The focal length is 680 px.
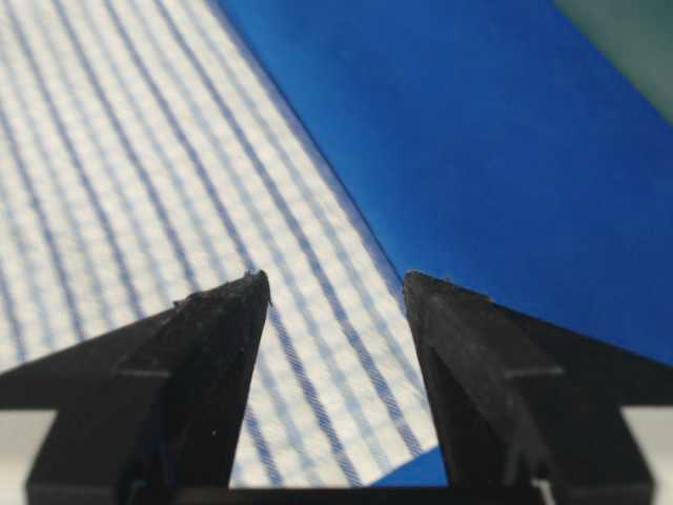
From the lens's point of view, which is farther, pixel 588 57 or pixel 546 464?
pixel 588 57

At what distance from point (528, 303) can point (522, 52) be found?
0.159 metres

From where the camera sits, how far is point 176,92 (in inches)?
15.09

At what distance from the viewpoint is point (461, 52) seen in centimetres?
38.7

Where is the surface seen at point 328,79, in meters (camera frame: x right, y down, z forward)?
(-0.001, -0.102, 0.381)

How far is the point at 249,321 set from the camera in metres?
0.130

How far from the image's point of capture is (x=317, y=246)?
328 millimetres

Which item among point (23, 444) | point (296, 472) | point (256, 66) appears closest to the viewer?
point (23, 444)

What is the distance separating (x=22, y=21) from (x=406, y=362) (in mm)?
322

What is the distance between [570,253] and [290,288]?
132mm

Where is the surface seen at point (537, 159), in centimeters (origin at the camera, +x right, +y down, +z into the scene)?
(10.6, -5.2, 34.6)

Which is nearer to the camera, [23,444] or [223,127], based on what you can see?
[23,444]

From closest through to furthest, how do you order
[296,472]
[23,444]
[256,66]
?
[23,444] → [296,472] → [256,66]

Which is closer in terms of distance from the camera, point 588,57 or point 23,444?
point 23,444

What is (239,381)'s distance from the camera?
128 mm

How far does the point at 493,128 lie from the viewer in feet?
1.173

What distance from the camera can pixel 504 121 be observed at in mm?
360

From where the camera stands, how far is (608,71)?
37.3 cm

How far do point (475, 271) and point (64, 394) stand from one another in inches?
10.07

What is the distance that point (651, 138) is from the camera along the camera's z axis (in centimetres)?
34.9

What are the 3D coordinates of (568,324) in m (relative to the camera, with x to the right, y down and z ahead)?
(0.106, 0.028, 0.301)

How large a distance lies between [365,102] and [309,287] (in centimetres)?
11.7

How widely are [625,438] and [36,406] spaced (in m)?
0.068
